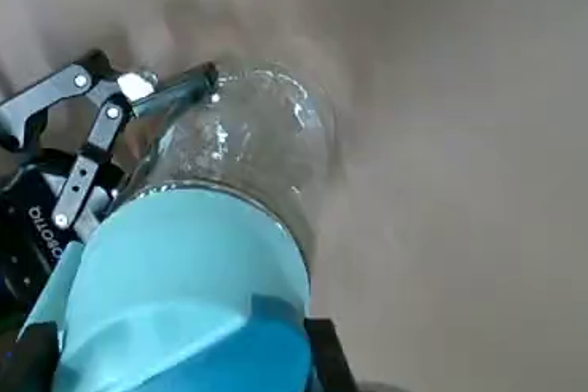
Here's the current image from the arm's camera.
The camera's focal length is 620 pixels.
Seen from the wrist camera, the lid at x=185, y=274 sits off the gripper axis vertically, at 2 cm up.
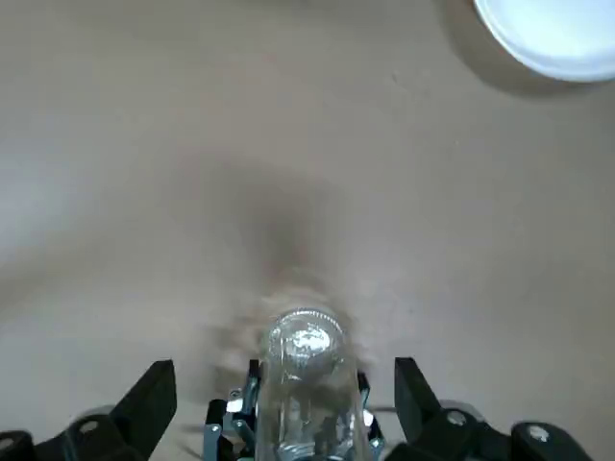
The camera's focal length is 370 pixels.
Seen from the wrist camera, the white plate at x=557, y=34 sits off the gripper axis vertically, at 18 cm up.
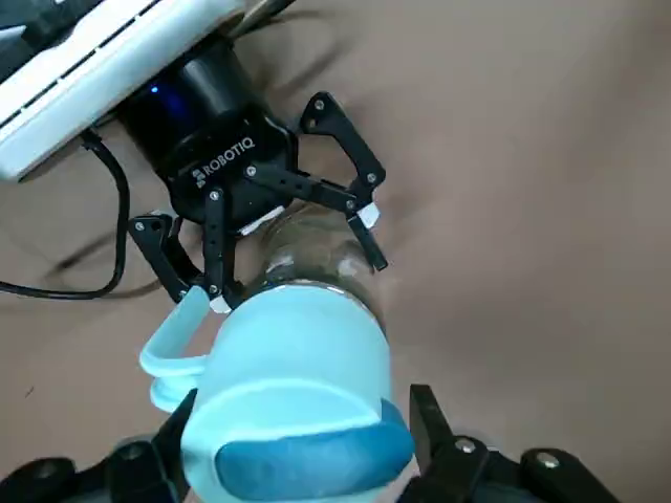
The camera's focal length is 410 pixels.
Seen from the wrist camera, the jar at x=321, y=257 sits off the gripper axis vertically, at 5 cm up.
